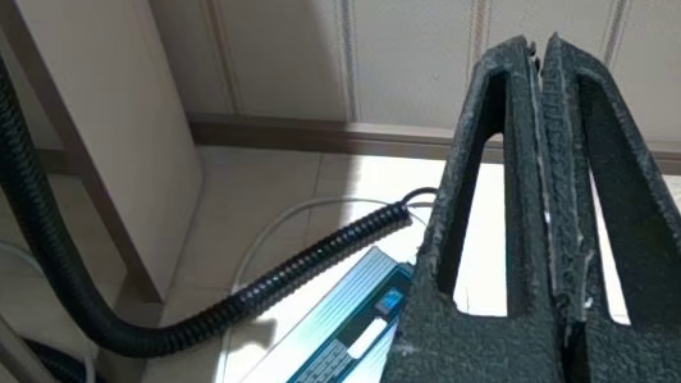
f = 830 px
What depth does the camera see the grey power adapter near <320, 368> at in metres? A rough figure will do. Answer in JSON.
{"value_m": 0.73}

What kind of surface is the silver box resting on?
A pale tiled floor

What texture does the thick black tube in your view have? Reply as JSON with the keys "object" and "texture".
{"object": "thick black tube", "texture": "ridged"}

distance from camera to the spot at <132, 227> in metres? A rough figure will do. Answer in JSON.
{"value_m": 0.74}

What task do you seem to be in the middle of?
Unclear; the gripper is closed and empty

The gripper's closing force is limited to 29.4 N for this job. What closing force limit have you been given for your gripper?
My gripper's closing force is limited to 29.4 N.

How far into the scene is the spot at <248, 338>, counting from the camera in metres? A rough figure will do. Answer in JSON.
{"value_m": 0.81}

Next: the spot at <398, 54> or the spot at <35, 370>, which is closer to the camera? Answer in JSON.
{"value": "spot at <35, 370>"}

